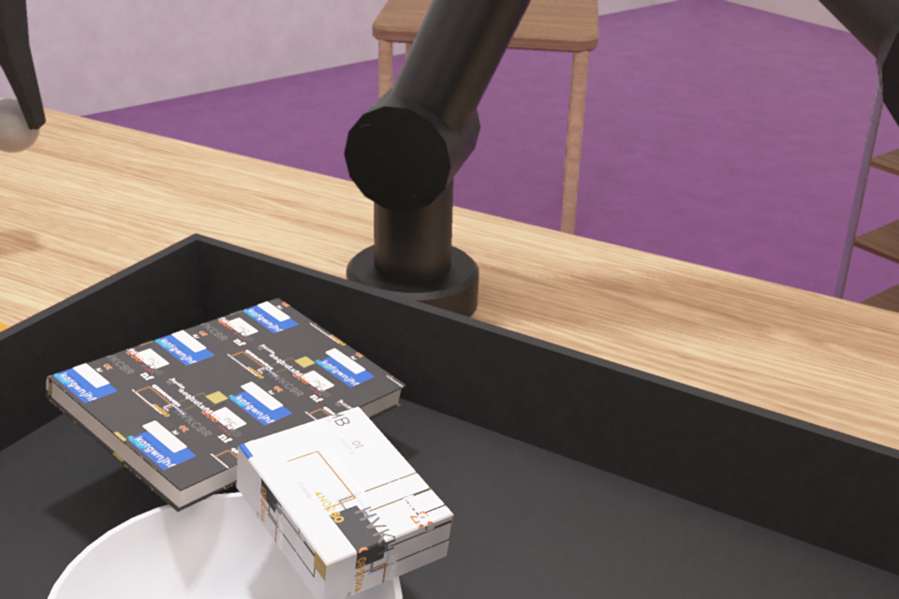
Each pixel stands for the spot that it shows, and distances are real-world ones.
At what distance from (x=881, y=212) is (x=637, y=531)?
86.82 inches

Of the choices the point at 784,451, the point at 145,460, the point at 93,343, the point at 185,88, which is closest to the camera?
the point at 145,460

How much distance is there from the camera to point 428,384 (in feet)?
2.477

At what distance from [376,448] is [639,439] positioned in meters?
0.180

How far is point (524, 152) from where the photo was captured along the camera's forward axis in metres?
2.939

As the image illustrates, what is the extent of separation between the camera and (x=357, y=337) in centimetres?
77.2

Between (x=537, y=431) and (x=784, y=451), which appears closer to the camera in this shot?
(x=784, y=451)

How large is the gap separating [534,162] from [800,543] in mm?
2276

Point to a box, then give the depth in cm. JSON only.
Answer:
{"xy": [343, 504], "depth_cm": 54.7}

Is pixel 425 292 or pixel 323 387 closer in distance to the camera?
pixel 323 387

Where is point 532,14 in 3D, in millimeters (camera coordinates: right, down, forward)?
(167, -575, 2332)

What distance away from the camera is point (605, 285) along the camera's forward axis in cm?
93.4

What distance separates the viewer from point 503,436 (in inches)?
29.01

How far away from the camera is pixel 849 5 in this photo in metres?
0.587

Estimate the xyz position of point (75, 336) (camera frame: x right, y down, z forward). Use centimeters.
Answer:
(-23.9, 2.4, 73.8)

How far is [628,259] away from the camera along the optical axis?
0.978m

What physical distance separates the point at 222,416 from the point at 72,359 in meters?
0.156

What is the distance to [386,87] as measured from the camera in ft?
7.467
